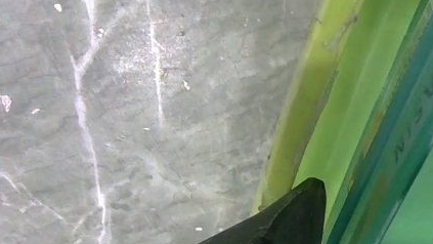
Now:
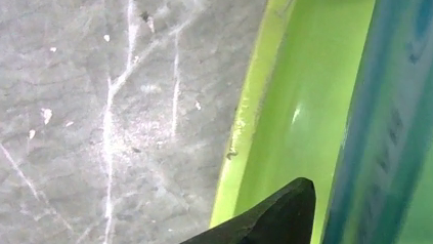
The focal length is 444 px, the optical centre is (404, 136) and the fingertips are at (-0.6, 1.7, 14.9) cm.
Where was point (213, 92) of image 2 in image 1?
[203, 69]
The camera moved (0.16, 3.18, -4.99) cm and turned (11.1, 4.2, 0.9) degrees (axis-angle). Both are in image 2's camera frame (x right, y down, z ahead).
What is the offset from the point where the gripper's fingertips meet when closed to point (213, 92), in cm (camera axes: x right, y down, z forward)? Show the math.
Same point in image 1: (203, 69)
Lens distortion: small
Without the rotation = (203, 69) rotated by (-11.1, -4.2, -0.9) degrees = (164, 158)
Shift in y = 158 − 92 = 66 px
Pixels from centre = 158 − 136 = 22 px
Depth = (focal length × move down − pixels from centre × move ahead) ÷ shift = (444 × 3.18 − 22 × (-4.99)) ÷ 66 = (1411.92 − (-109.78)) ÷ 66 = 1521.7 ÷ 66 = 23.1 cm
Right of the camera = (x − centre x) × depth ÷ focal length = (213 − 404) × 23.1 ÷ 444 = -9.9 cm
Down from the camera = (y − centre y) × depth ÷ focal length = (92 − 136) × 23.1 ÷ 444 = -2.3 cm
From the fingertips = (right, down, depth) − fingertips = (-9.9, -2.3, 23.1) − (-0.6, 1.7, 14.9) = (-9.3, -4.0, 8.2) cm
Is that point where the fingertips would close? no
